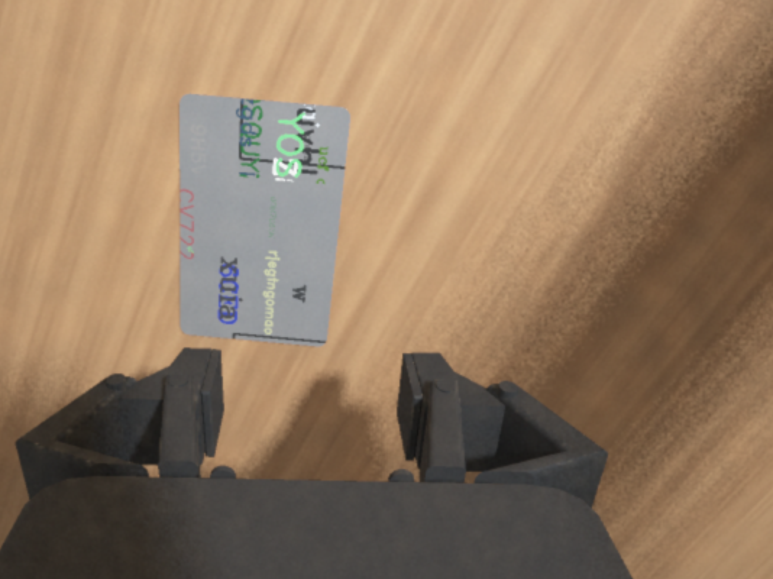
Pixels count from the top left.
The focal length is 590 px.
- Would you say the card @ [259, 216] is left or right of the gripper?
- left
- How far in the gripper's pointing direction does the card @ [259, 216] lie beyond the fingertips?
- about 5.3 centimetres
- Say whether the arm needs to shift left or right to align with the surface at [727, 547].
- right
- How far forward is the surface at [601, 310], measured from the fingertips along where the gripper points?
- about 4.8 centimetres
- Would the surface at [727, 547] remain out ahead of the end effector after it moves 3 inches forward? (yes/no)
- no
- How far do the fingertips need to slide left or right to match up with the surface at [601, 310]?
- right by 10.2 centimetres
